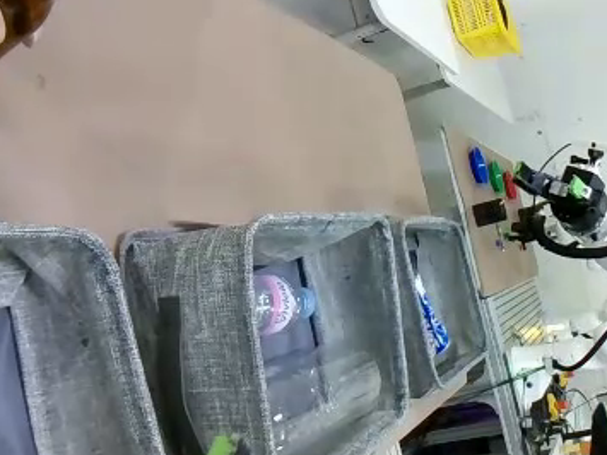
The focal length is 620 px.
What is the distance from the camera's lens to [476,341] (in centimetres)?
96.5

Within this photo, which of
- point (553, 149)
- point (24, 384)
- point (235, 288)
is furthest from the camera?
point (553, 149)

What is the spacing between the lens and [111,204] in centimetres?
46.8

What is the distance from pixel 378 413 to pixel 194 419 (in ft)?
0.893

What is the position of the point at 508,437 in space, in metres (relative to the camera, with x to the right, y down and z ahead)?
(0.649, 0.671, 1.830)

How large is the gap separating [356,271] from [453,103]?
8.660 feet

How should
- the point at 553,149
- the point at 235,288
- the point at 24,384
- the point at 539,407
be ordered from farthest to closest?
the point at 553,149 > the point at 539,407 > the point at 235,288 > the point at 24,384

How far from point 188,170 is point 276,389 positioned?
21.1 cm

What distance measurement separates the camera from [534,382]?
192.6 centimetres

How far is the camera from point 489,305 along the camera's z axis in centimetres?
192.6

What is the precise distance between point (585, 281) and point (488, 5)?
5.781ft

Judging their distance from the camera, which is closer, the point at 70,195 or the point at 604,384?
the point at 70,195

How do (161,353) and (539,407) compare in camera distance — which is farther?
(539,407)

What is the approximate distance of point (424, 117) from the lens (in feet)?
10.171

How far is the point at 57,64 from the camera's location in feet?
1.466

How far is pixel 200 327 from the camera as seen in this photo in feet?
1.346

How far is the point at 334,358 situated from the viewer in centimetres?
60.7

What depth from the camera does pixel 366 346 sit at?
0.657 meters

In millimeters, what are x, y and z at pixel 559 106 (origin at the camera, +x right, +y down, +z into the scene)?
(1449, -715, 3303)

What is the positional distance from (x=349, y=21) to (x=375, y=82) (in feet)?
1.015

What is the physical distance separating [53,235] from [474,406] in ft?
6.278

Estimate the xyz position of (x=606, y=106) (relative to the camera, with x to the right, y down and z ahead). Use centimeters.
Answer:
(167.9, -70.9, 316.1)
